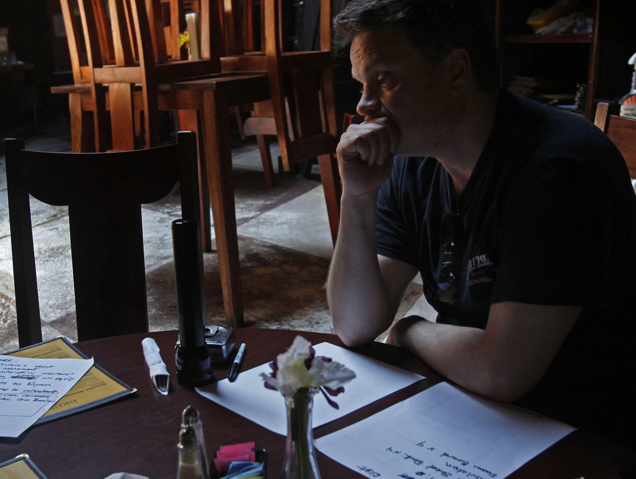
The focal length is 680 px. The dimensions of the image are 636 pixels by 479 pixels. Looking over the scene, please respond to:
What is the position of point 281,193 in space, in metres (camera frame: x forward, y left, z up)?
(4.90, 0.27, 0.33)

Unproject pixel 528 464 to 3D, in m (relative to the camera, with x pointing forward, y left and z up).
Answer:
(0.77, -0.24, -0.26)

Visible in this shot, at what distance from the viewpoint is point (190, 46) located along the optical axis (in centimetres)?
385

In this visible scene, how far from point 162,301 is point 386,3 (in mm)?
2212

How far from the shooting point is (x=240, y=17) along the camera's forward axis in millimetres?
4199

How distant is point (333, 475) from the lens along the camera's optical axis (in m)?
0.75

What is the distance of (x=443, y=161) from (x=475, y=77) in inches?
5.9

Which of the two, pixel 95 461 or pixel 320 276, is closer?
pixel 95 461

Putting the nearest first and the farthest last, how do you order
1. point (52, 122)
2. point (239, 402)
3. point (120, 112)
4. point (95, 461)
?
point (95, 461) → point (239, 402) → point (120, 112) → point (52, 122)

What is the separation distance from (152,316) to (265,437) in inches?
86.7

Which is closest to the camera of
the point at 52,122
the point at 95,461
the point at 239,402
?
the point at 95,461

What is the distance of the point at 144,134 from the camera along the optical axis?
2927 millimetres

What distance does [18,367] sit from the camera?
3.43ft

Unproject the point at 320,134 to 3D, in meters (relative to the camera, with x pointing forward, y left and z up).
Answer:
(3.21, -0.01, 0.49)

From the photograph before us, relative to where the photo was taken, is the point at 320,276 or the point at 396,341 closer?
the point at 396,341

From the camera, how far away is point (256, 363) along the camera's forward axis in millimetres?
1038

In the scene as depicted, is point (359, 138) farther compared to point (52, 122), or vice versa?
point (52, 122)

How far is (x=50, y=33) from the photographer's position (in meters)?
11.1

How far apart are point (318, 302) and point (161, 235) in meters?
1.43

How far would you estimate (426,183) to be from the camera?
129 cm

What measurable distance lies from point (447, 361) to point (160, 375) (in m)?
0.42

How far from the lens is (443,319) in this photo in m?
1.25

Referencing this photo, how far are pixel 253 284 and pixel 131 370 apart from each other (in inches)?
87.5
